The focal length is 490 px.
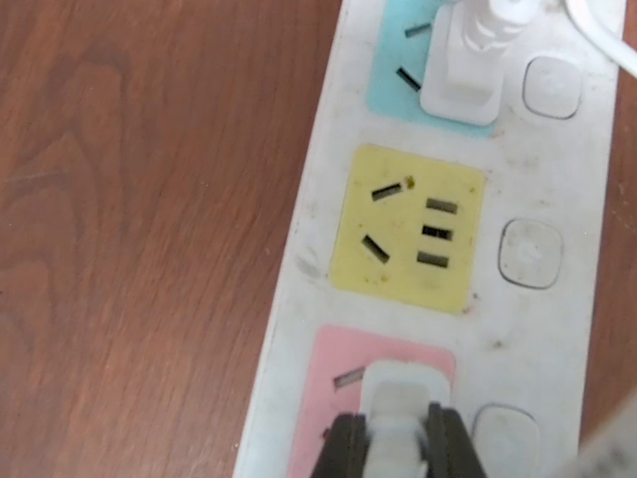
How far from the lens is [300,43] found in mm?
156

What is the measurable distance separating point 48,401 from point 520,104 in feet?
0.487

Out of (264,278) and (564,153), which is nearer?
(564,153)

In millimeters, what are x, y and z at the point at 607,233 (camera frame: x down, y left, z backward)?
(-1, -91, -143)

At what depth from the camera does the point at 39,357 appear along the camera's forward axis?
157 mm

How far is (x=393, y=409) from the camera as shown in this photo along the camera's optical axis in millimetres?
103

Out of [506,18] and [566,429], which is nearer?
[506,18]

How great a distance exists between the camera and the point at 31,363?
0.158 m

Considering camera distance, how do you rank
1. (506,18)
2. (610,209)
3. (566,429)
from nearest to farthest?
(506,18) → (566,429) → (610,209)

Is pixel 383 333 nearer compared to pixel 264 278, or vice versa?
pixel 383 333

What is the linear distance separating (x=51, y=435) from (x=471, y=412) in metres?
0.113

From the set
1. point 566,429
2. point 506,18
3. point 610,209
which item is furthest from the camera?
point 610,209

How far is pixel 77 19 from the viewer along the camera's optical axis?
6.41 inches

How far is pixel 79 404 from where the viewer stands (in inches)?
6.13

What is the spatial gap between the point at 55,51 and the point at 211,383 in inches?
4.14

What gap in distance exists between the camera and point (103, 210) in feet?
0.520

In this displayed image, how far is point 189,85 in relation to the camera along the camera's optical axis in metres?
0.158

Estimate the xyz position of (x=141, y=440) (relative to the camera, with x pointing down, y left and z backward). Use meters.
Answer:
(0.049, 0.046, -0.154)

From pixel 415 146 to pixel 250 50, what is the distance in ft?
0.218

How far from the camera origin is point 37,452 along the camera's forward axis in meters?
0.156

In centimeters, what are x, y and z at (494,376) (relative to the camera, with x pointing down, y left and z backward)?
(3.0, -4.2, -11.7)

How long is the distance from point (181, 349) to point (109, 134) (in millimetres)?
63

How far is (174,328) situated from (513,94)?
0.370 ft
